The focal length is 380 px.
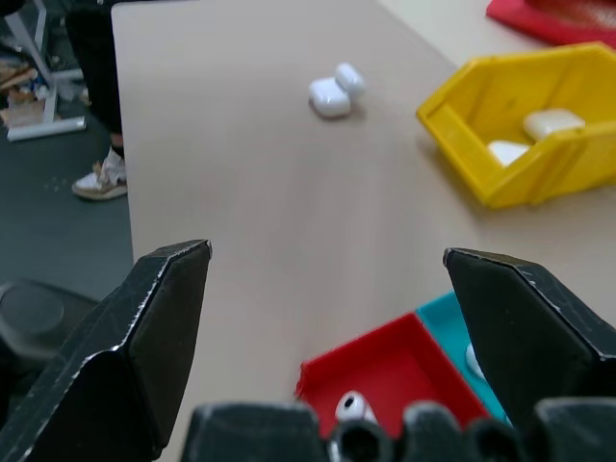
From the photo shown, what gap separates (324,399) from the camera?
207 millimetres

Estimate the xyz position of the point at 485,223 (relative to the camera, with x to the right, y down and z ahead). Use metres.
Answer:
(0.148, -0.004, 0.310)

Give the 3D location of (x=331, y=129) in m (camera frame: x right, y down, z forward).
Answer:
(0.029, -0.100, 0.386)

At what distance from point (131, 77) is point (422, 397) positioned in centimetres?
44.9

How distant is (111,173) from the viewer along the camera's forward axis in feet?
4.239

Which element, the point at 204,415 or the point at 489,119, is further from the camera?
the point at 489,119

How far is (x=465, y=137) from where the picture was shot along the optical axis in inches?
12.17

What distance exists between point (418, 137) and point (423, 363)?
0.242 m

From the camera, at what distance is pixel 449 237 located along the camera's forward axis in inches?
11.78

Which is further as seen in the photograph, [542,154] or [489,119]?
[489,119]

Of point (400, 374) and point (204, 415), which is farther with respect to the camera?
point (400, 374)

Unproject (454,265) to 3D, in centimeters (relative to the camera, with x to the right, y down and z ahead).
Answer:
(3.9, 0.9, 9.7)

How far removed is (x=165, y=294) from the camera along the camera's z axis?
0.067 meters

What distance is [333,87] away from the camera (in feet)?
1.289

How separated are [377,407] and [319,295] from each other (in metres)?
0.079

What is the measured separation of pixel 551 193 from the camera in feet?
0.994

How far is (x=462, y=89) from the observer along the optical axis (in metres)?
0.339

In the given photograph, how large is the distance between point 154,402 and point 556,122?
424mm

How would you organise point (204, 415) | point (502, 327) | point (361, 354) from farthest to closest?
point (361, 354), point (502, 327), point (204, 415)

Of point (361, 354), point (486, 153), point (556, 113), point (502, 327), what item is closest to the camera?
point (502, 327)

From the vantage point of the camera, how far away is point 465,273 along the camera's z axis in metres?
0.091

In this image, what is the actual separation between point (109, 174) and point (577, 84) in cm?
130.3
